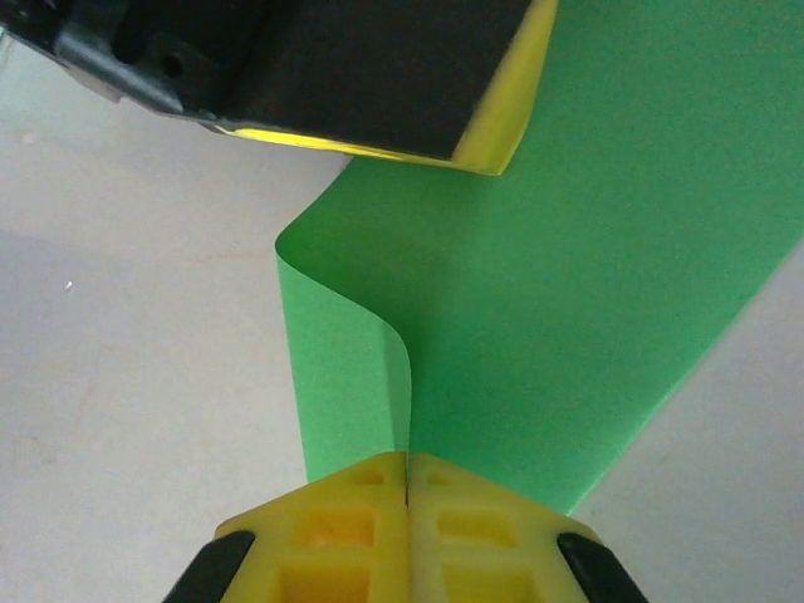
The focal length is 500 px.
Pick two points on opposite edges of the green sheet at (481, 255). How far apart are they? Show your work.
Physical span ≈ 12.3 cm
Edges: (279, 255), (785, 255)
Apparent span = 785 − 279 = 506 px
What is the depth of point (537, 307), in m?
0.111
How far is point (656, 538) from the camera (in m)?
0.095
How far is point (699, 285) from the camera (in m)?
0.096
